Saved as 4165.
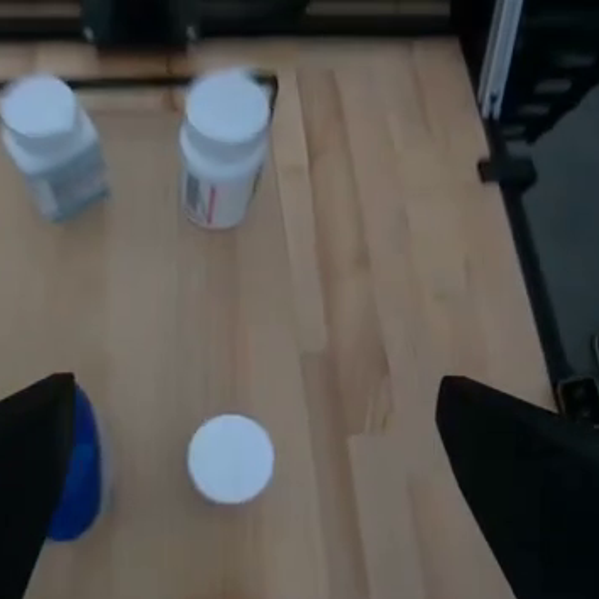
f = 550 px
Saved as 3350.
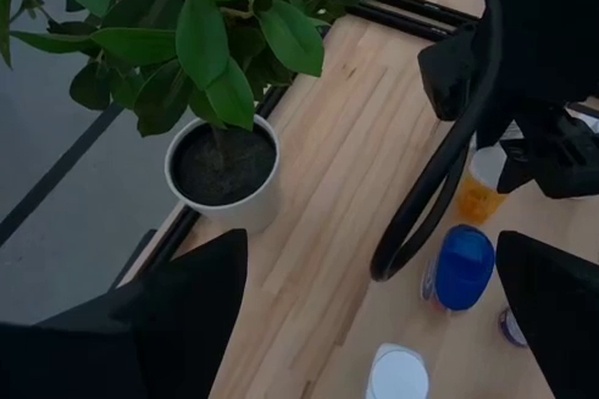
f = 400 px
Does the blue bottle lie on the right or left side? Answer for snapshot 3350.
right

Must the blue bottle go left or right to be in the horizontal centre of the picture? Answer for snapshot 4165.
right

